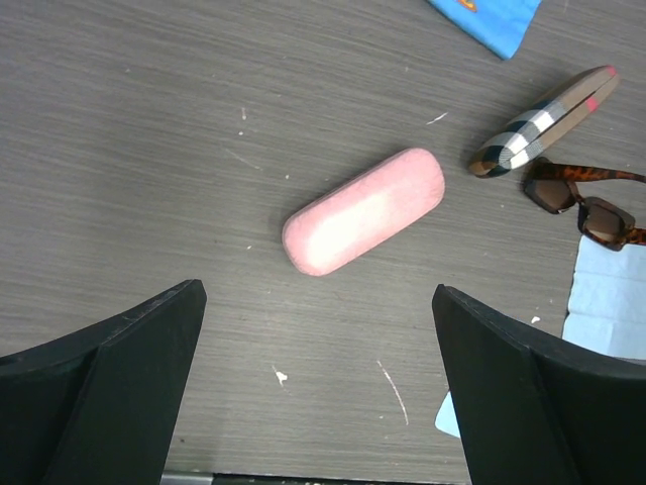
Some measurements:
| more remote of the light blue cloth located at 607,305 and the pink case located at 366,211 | The light blue cloth |
